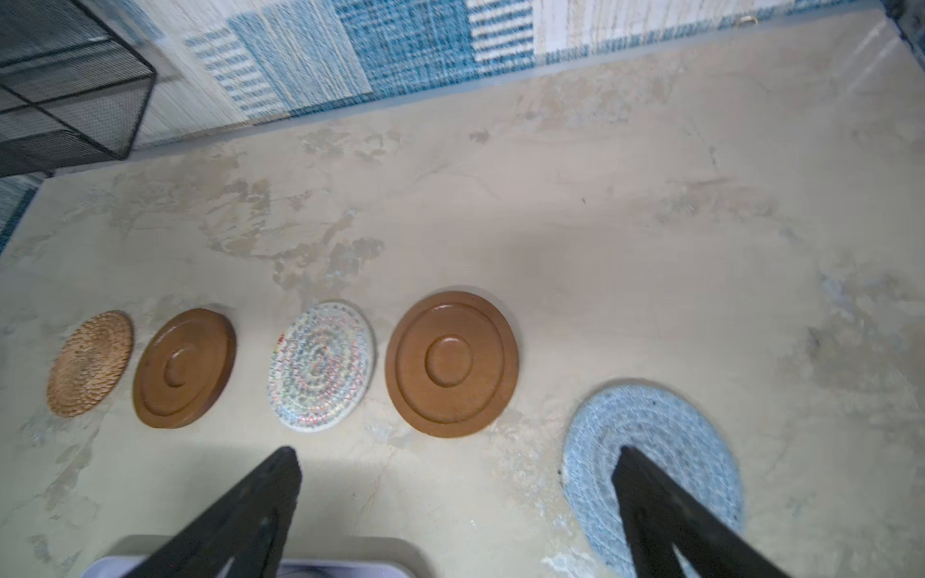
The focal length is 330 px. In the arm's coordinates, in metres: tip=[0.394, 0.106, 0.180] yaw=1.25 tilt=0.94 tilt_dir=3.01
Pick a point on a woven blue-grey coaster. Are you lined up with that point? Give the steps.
Woven blue-grey coaster: pixel (651, 420)
Going straight down, the gripper lands at: (507, 459)
Error right in the image ≈ 0.098 m
Error up in the image ≈ 0.022 m
Image right, in the arm's axes = (cos(yaw), sin(yaw)) = (cos(1.25), sin(1.25)) = (0.315, 0.949)
Image up, in the arm's axes = (-sin(yaw), cos(yaw)) = (-0.949, 0.315)
Move = error right · image right + error up · image up = 0.098 · (0.315, 0.949) + 0.022 · (-0.949, 0.315) = (0.010, 0.100) m
Goal = tip + move = (0.394, 0.106) + (0.010, 0.100) = (0.404, 0.206) m
Length of the move = √(0.010² + 0.100²) = 0.100 m
Lined up (within 0.02 m)? 0.100 ≥ 0.02, so no
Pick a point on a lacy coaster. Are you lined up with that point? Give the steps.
Lacy coaster: pixel (322, 366)
Going straight down, the gripper lands at: (507, 459)
Error right in the image ≈ -0.158 m
Error up in the image ≈ 0.070 m
Image right, in the arm's axes = (cos(yaw), sin(yaw)) = (cos(1.25), sin(1.25)) = (0.315, 0.949)
Image up, in the arm's axes = (-sin(yaw), cos(yaw)) = (-0.949, 0.315)
Move = error right · image right + error up · image up = -0.158 · (0.315, 0.949) + 0.070 · (-0.949, 0.315) = (-0.116, -0.128) m
Goal = tip + move = (0.394, 0.106) + (-0.116, -0.128) = (0.278, -0.022) m
Length of the move = √((-0.116)² + (-0.128)²) = 0.173 m
Lined up (within 0.02 m)? 0.173 ≥ 0.02, so no
